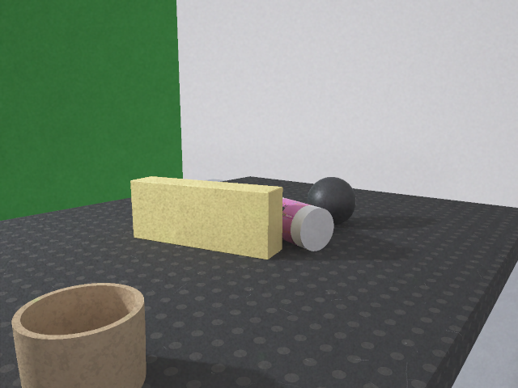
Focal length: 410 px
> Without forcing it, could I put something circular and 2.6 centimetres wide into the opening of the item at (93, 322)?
Yes.
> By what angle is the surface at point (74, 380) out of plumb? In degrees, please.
~2 deg.
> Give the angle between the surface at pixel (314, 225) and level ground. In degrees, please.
~90 deg.
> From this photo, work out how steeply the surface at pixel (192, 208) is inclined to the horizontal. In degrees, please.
~90 deg.
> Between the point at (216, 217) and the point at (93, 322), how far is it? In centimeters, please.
~18.3 centimetres.
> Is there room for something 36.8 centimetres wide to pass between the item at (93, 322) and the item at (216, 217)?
No.
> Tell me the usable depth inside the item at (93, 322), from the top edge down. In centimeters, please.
~3.3 centimetres.
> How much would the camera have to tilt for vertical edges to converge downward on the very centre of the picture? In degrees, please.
~79 deg.
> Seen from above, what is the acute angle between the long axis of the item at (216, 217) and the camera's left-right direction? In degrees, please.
~26 deg.
